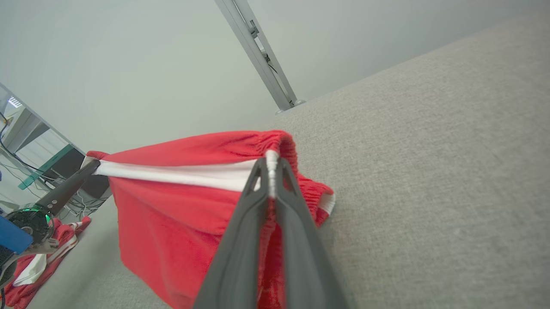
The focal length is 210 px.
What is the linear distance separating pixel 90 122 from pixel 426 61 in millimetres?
1131

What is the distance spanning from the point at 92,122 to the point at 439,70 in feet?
3.702

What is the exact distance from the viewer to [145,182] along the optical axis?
0.191 m

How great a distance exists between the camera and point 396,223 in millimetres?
132

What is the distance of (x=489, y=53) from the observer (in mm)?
209

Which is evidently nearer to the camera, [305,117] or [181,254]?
[181,254]

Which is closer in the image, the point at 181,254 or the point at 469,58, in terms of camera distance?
the point at 181,254

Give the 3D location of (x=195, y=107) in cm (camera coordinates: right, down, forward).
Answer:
(-27.1, -15.6, 72.3)

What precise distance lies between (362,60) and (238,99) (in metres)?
0.380

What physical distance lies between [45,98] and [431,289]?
1260 millimetres

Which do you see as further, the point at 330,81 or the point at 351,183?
the point at 330,81

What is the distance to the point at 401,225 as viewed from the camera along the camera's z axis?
0.427 feet

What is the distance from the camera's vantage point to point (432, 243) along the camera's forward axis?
115 mm

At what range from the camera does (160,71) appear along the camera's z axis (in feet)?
2.171

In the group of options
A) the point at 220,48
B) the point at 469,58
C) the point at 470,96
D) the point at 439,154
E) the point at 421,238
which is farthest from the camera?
the point at 220,48

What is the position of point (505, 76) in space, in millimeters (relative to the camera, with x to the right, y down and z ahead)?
(204, -67, 174)

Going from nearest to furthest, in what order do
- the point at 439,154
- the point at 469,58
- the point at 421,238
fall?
the point at 421,238, the point at 439,154, the point at 469,58

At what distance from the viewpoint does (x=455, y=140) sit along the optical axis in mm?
153

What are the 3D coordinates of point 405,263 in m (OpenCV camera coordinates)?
(0.074, 0.063, 0.115)

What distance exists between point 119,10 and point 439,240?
2.709 feet

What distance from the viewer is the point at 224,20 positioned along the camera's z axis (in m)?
0.549

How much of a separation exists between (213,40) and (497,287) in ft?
2.224

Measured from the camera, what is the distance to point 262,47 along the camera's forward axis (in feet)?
1.931
